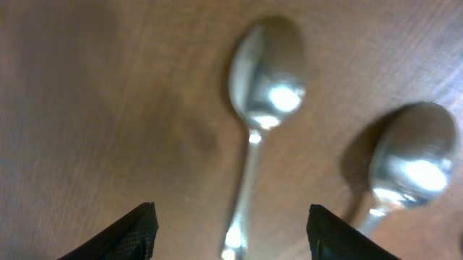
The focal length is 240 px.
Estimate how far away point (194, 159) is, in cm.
17.2
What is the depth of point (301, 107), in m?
0.147
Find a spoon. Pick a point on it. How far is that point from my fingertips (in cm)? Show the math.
Where the fingertips would meet: at (228, 215), depth ≈ 9.5 cm
Spoon: at (410, 166), depth ≈ 13.9 cm
Forward = object depth - fingertip depth = 13.9 - 9.5 = 4.4 cm
Right of the fingertips ≈ 10.9 cm
Down from the fingertips ≈ -1.2 cm
Straight-line distance = √(forward² + right² + down²) = √(4.4² + 10.9² + (-1.2)²) = 11.8 cm
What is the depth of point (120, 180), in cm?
19.1
